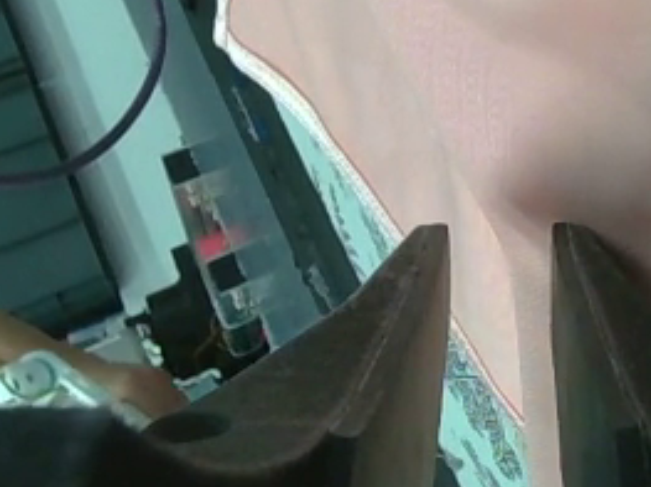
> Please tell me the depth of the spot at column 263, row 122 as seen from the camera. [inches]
16.4
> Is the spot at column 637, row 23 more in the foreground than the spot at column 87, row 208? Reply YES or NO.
YES
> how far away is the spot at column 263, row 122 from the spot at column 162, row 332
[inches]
29.7
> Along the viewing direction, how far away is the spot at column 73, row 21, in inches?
101.8
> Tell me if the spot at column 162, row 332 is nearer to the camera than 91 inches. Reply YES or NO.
YES
